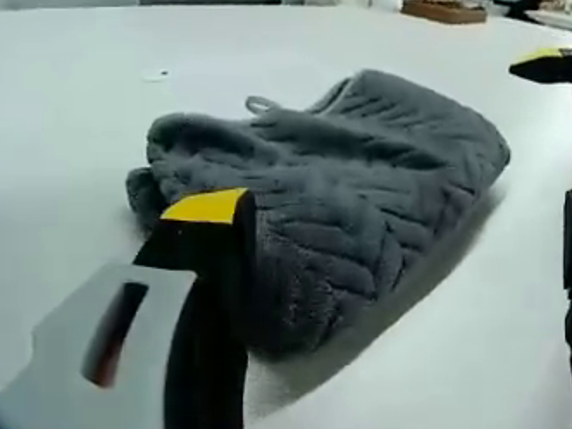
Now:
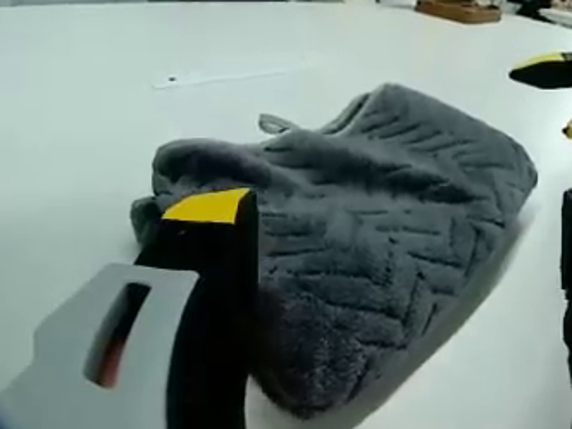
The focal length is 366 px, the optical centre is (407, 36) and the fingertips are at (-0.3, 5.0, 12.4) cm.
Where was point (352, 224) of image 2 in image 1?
[328, 184]
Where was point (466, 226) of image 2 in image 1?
[435, 189]
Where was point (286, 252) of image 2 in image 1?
[266, 207]
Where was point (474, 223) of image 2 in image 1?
[443, 187]
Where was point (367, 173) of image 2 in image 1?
[345, 143]
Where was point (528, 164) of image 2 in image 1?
[499, 140]
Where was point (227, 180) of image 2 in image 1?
[216, 151]
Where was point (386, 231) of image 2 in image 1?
[358, 189]
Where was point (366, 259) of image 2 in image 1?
[338, 211]
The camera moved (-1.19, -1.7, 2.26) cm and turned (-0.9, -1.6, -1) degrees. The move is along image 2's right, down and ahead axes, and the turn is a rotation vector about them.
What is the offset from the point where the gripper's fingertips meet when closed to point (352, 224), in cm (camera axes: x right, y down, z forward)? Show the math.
Match in image 1: (328, 184)
Lens distortion: too large to triangulate
Depth ≈ 16.4 cm
Right of the camera ≈ -2.7 cm
Down from the camera ≈ 9.4 cm
From the fingertips = (right, down, depth) - fingertips = (-2.7, 9.4, 16.4) - (-0.3, 5.0, 12.4) = (-2.4, 4.4, 4.0) cm
Between the fingers? no
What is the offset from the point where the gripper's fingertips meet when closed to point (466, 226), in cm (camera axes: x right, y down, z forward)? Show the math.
Match in image 1: (435, 189)
Lens distortion: too large to triangulate
Depth ≈ 17.6 cm
Right of the camera ≈ 3.2 cm
Down from the camera ≈ 10.3 cm
From the fingertips = (right, down, depth) - fingertips = (3.2, 10.3, 17.6) - (-0.3, 5.0, 12.4) = (3.5, 5.3, 5.2) cm
Between the fingers? no
